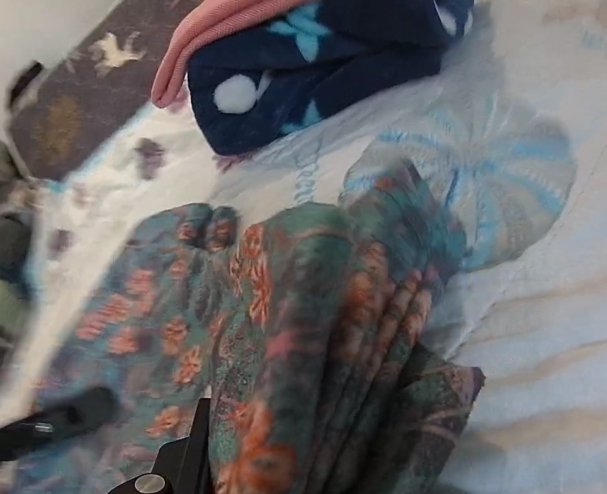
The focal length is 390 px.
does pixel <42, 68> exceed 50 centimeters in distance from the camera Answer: yes
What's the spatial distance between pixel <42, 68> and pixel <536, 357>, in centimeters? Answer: approximately 166.4 centimeters
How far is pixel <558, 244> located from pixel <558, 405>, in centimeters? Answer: approximately 4.9 centimeters
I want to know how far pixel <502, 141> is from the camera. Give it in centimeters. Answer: approximately 13.9 centimeters
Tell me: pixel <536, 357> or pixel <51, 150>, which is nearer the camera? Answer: pixel <536, 357>
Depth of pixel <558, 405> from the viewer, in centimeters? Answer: approximately 6.9 centimeters
